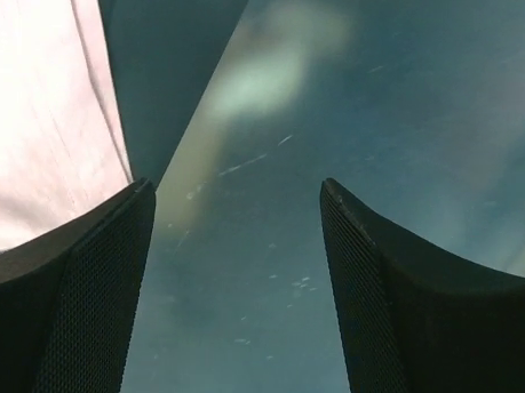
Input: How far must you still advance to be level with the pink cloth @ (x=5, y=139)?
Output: Roughly 3.1 cm.
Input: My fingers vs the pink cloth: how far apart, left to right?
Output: About 9.3 cm left.
